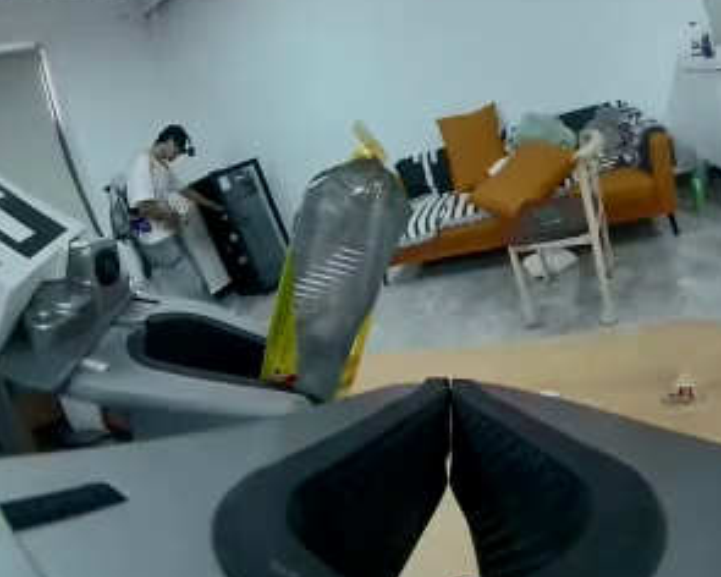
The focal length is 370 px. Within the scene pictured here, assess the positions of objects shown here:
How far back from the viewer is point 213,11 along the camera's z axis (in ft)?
8.104

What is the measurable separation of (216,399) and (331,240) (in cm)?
7.7

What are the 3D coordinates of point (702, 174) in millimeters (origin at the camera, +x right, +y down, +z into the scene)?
(2041, -597, 1537)

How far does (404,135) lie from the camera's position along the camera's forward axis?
233.4cm

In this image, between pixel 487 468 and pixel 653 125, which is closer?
pixel 487 468

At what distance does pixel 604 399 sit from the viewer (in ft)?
1.671

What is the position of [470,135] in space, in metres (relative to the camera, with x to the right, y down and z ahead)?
(0.641, -0.908, 1.999)

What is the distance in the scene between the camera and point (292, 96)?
100.38 inches

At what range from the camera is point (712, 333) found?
468 millimetres

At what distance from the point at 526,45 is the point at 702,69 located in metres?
1.019

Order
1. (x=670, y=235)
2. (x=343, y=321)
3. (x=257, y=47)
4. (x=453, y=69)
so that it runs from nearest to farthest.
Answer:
1. (x=343, y=321)
2. (x=670, y=235)
3. (x=453, y=69)
4. (x=257, y=47)

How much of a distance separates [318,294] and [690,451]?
0.424 feet

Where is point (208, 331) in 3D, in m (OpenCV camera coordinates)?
(-0.083, 0.025, 0.207)

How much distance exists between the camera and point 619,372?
531 mm

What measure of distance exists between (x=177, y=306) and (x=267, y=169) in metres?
3.016

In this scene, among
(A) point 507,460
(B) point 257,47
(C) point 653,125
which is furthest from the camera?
(B) point 257,47

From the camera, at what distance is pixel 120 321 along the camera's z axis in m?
0.176

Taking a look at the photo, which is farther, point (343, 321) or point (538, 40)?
point (538, 40)

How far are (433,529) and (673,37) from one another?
2.474m

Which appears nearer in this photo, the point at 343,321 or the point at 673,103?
the point at 343,321

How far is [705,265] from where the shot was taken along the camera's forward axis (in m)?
1.122

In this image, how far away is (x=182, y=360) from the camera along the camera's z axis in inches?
7.85

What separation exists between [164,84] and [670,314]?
4003mm
